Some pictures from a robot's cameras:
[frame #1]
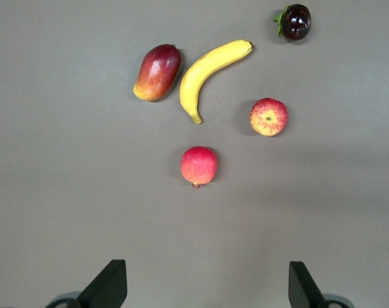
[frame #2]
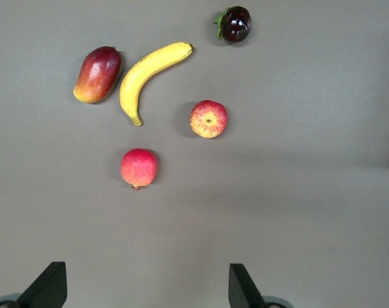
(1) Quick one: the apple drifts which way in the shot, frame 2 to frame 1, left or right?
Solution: right
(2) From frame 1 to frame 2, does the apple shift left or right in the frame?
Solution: left
